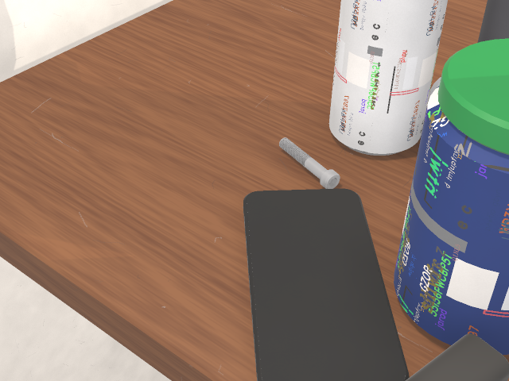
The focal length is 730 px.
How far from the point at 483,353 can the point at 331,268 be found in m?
0.10

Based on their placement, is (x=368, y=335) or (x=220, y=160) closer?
(x=368, y=335)

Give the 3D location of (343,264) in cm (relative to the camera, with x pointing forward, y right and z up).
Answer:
(40.8, 5.0, -4.2)

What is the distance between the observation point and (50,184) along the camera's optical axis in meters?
0.47

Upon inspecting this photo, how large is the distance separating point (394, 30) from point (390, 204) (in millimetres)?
108

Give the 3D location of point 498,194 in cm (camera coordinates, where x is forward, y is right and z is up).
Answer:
(30.5, 10.2, -0.2)

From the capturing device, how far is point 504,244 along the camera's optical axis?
0.32 meters

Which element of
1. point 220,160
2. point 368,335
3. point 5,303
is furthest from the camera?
point 5,303

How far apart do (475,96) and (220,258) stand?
180 millimetres

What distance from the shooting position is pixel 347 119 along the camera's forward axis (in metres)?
0.49

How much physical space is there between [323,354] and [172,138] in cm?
21.4

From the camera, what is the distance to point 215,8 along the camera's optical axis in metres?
0.68

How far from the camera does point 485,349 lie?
0.33 metres

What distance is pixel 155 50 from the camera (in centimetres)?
61.2

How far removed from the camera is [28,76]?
22.65 inches

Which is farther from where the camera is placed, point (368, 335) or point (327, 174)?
point (327, 174)

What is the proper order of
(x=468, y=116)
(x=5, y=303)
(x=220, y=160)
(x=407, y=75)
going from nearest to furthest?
(x=468, y=116), (x=407, y=75), (x=220, y=160), (x=5, y=303)

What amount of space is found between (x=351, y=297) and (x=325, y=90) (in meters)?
0.22

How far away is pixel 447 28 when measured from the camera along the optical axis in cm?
65.1

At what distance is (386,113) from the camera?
0.47 metres

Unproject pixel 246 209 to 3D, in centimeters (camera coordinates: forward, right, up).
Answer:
(44.3, -0.5, -1.2)

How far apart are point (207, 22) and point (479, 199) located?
0.40 meters

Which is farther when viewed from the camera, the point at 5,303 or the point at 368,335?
the point at 5,303
